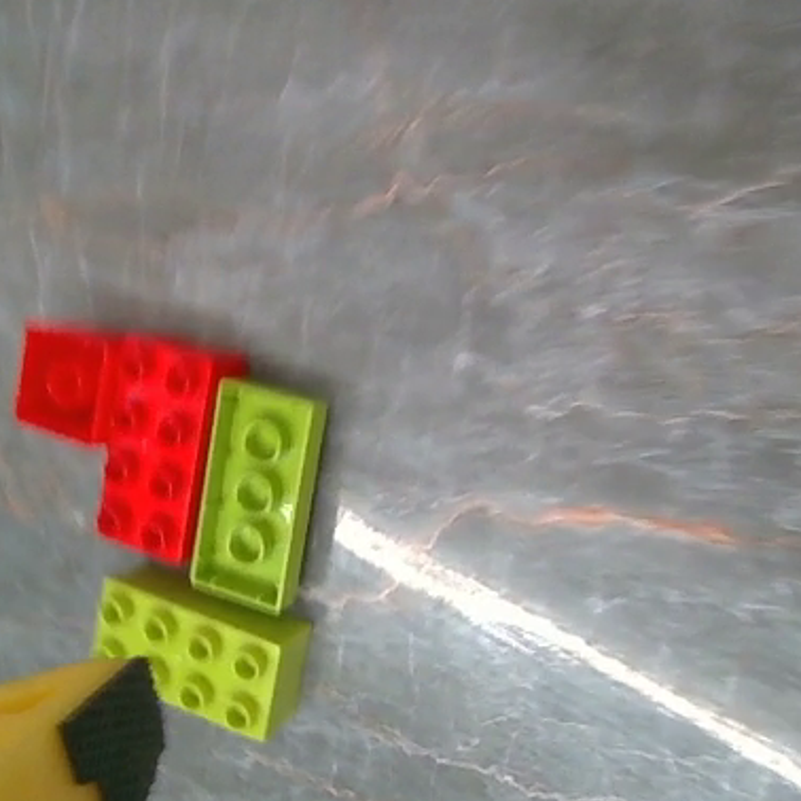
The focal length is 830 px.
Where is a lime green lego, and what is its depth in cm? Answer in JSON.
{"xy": [229, 662], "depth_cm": 24.5}
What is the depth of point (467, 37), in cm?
23.0
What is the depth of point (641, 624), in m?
0.230
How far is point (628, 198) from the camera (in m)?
0.222
